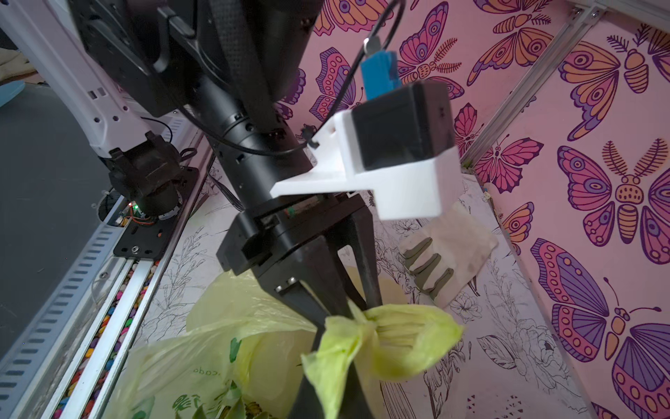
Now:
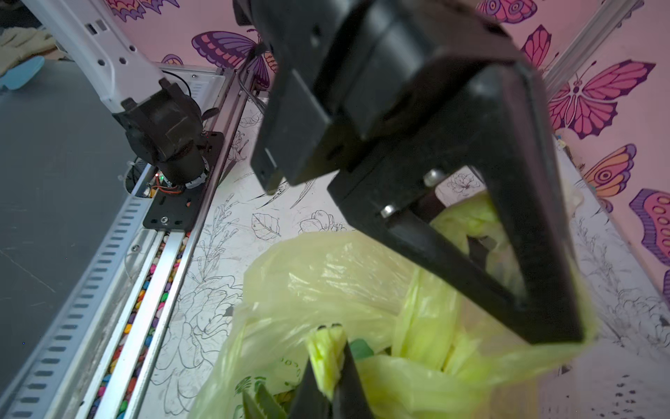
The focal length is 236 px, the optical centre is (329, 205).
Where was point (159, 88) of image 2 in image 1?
[145, 139]
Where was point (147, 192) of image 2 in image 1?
[119, 220]
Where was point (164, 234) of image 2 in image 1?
[134, 262]
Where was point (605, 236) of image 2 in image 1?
[512, 275]
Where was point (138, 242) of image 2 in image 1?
[107, 269]
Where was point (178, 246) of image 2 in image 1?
[146, 274]
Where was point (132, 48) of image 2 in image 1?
[125, 108]
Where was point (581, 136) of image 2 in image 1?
[500, 191]
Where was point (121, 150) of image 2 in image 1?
[97, 179]
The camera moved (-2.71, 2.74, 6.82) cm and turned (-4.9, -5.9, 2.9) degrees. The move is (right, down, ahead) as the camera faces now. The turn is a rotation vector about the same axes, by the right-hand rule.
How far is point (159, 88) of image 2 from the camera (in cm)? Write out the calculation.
In image 1: (145, 139)
Lens distortion: small, but non-square pixels can throw off triangulation
Depth: about 28.2 cm
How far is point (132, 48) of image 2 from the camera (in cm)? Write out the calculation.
In image 1: (125, 108)
Lens distortion: small, but non-square pixels can throw off triangulation
Depth: about 26.5 cm
